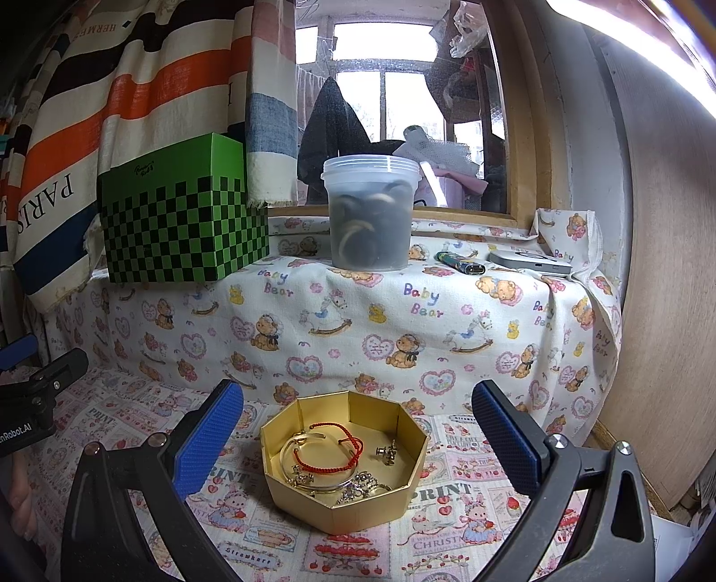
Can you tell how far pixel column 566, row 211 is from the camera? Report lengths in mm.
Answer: It's 256 mm away.
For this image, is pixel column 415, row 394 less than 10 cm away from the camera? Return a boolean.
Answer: False
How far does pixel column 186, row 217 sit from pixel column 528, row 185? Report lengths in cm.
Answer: I get 44.3 cm.
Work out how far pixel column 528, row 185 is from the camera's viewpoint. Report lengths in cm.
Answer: Around 33.3 cm.
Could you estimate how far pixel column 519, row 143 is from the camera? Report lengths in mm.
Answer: About 318 mm from the camera.
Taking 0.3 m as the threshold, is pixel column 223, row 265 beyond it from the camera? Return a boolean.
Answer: False
